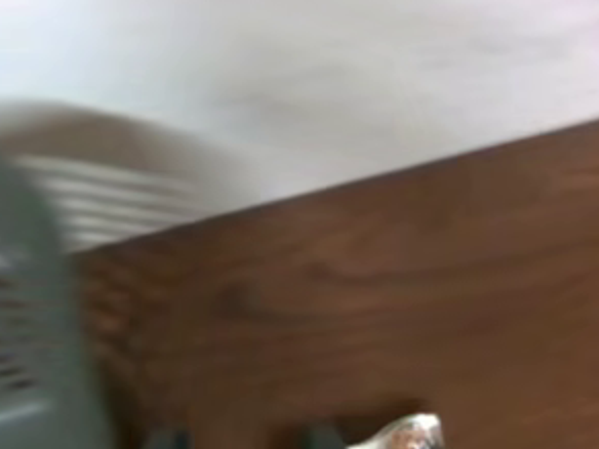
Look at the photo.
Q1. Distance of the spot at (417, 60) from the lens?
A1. 481mm

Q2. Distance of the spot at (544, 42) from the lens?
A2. 507mm

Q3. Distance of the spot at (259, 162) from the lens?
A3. 531mm

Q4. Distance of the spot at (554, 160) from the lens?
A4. 605mm

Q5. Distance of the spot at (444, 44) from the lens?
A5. 474mm

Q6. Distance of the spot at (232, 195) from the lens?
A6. 561mm

